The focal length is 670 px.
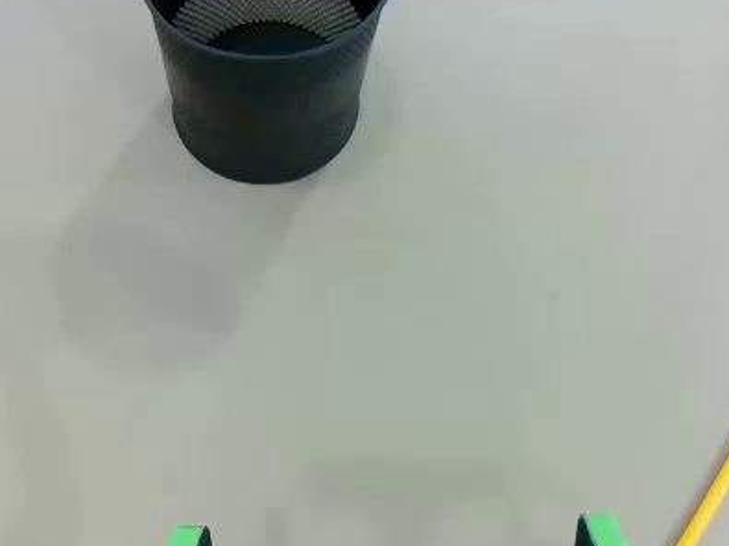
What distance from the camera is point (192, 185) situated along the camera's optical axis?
0.276 m

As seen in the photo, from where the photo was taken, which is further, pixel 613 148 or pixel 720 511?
pixel 613 148

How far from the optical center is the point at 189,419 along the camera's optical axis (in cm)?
25.2

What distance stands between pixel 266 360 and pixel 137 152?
10.7 centimetres

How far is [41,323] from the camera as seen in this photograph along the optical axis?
25.4 cm

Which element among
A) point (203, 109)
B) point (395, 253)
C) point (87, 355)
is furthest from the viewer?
point (395, 253)

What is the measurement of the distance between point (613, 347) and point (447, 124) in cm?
12.4

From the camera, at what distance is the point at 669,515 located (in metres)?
0.264

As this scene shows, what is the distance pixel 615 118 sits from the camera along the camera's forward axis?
31.1 centimetres

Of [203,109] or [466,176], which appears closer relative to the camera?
[203,109]

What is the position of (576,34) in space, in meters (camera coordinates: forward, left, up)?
(0.321, -0.108, 0.126)

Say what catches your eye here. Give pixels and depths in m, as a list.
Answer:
- yellow-orange pencil (728, 471): 0.267 m

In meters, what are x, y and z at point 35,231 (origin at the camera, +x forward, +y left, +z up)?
(0.263, 0.140, 0.020)

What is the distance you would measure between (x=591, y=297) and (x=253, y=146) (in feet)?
0.518

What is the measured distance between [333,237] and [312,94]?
0.076 m

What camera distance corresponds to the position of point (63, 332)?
25.4cm

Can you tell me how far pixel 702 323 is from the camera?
0.950 ft

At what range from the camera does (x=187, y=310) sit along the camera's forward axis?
0.862 feet
